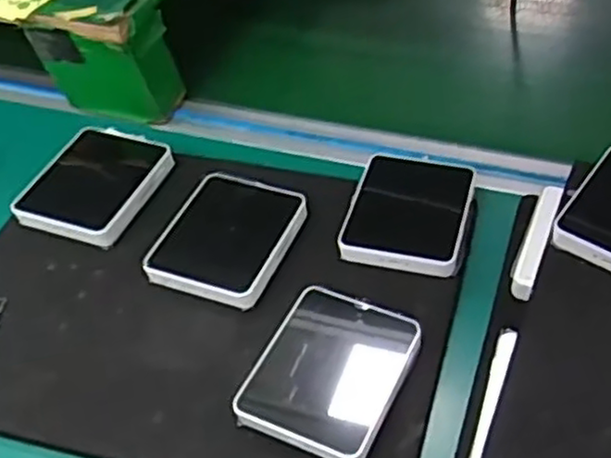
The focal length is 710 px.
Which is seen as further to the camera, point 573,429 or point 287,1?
point 287,1

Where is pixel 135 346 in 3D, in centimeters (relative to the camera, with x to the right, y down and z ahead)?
(-11.0, 7.7, 48.9)

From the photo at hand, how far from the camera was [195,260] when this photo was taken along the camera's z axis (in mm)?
512

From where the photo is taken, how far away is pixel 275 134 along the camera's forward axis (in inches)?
24.48

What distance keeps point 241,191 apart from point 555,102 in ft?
1.11

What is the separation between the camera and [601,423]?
0.37 meters

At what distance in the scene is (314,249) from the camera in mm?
517

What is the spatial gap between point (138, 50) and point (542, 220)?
1.128ft

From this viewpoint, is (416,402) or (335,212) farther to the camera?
(335,212)

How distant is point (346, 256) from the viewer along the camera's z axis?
0.50 m

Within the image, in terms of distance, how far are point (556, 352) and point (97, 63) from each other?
42.7cm

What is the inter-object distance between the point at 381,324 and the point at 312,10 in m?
0.48

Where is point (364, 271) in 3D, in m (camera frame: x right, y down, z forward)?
(0.042, 0.030, 0.500)

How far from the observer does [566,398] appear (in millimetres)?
386

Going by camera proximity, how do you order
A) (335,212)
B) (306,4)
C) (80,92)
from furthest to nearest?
(306,4)
(80,92)
(335,212)

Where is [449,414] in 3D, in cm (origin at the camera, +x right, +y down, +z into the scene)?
(8.8, 11.3, 42.8)

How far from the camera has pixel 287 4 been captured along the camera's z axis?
820mm

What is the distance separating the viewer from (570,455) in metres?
0.36

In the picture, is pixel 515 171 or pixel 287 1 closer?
pixel 515 171

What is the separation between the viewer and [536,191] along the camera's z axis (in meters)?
0.52

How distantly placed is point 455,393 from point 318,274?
0.13 metres

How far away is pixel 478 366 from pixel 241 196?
21.6cm

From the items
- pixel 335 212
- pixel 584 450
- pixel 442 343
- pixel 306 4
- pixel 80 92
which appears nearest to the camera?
pixel 584 450
